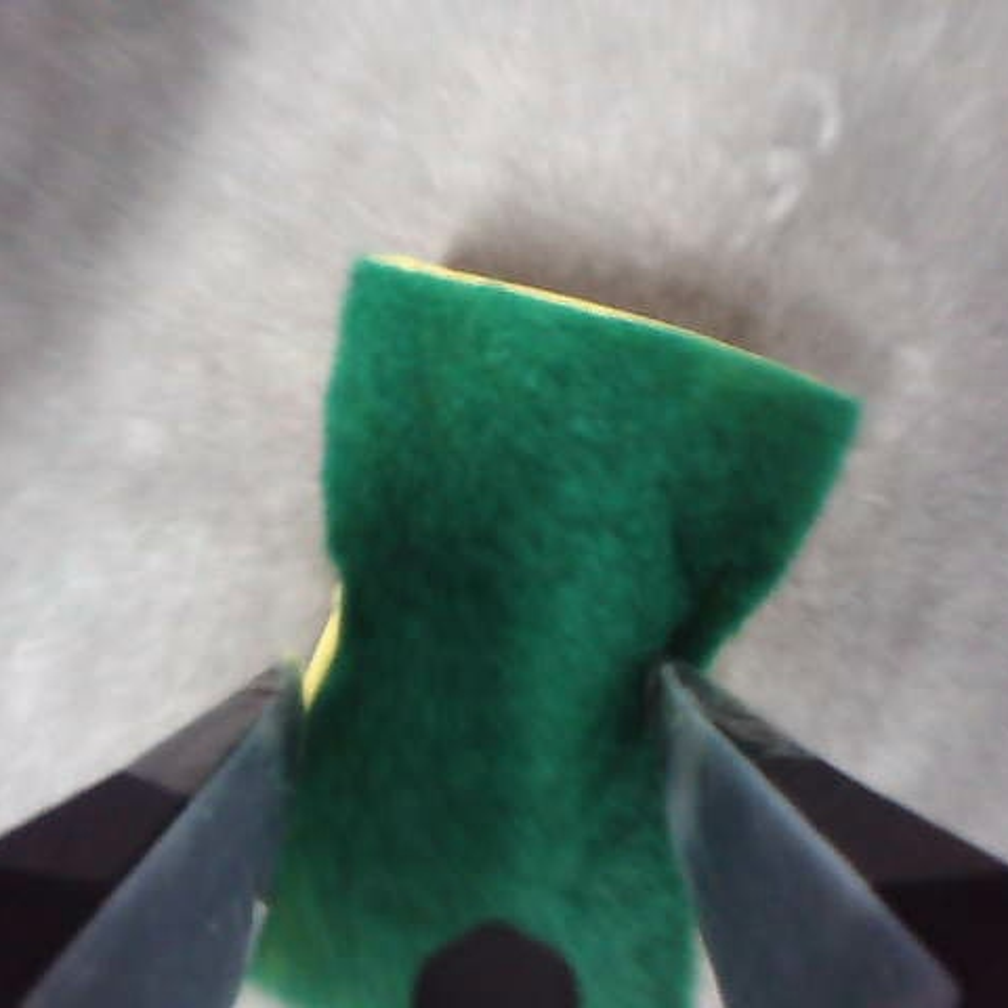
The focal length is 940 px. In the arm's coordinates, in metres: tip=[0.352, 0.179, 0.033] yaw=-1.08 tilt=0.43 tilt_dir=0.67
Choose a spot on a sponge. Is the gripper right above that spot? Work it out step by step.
Sponge: at (574, 488)
Spot straight below the gripper: (479, 684)
Gap right in the picture ≈ 0.013 m
Gap up in the picture ≈ 0.027 m
Picture right, in the arm's axes = (cos(yaw), sin(yaw)) = (cos(-1.08), sin(-1.08)) = (0.471, -0.882)
Picture up, in the arm's axes = (-sin(yaw), cos(yaw)) = (0.882, 0.471)
Move = gap right × picture right + gap up × picture up = 0.013 × (0.471, -0.882) + 0.027 × (0.882, 0.471) = (0.030, 0.001) m
Target = tip + move = (0.352, 0.179) + (0.030, 0.001) = (0.382, 0.180) m
Length of the move = √(0.030² + 0.001²) = 0.030 m
Lined up (within 0.02 m)? 0.030 ≥ 0.02, so no
